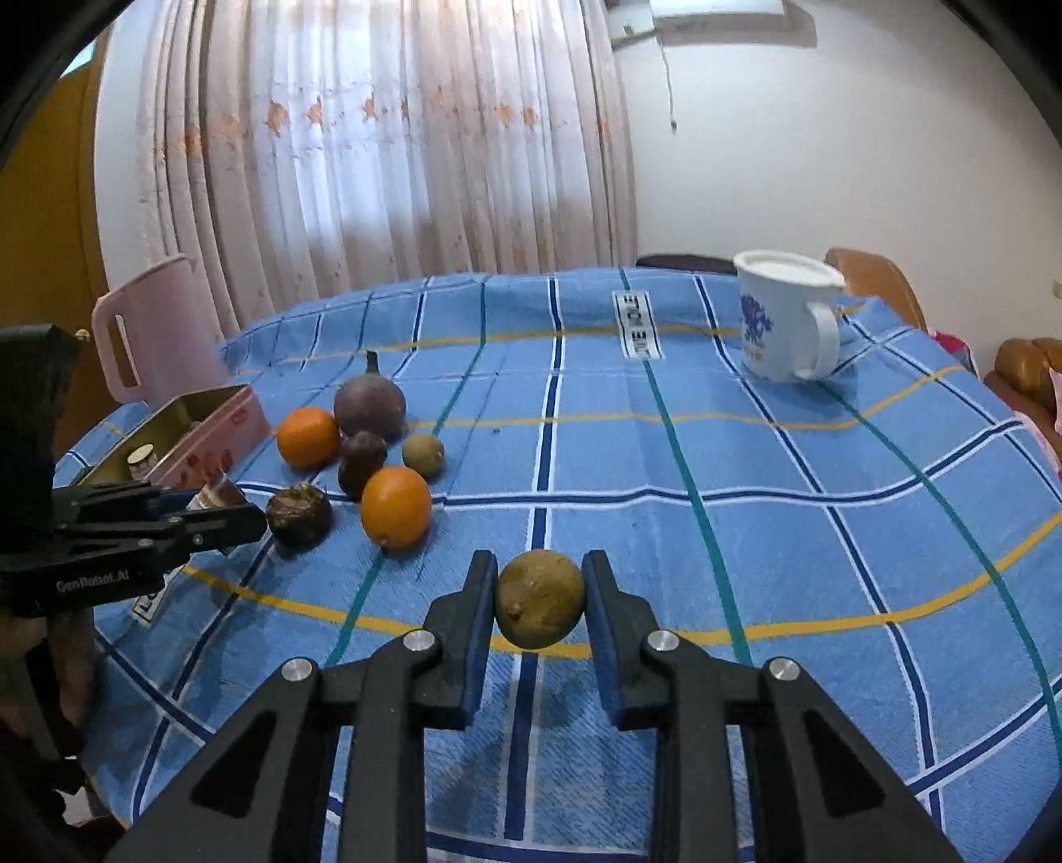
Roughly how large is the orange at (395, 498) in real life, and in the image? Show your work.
Physical size: about 3.9 cm
Edge pixels: (395, 465), (395, 549)
Size in the image = 549 - 465 = 84 px
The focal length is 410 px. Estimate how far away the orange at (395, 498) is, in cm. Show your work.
Depth = focal length * physical size / size in the image = 410 * 3.9 / 84 = 19.0 cm
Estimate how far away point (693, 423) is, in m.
0.249
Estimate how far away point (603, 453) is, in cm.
23.0
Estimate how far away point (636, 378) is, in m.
0.310
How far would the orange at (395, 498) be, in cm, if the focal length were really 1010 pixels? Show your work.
Depth = focal length * physical size / size in the image = 1010 * 3.9 / 84 = 46.9 cm
